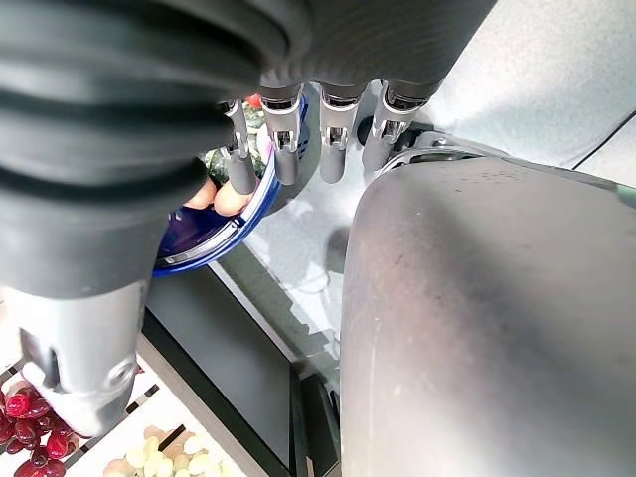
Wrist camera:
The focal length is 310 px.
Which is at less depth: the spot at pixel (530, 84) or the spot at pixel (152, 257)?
the spot at pixel (152, 257)
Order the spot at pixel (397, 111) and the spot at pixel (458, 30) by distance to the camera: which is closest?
the spot at pixel (458, 30)
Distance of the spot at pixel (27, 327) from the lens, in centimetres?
6.1 cm
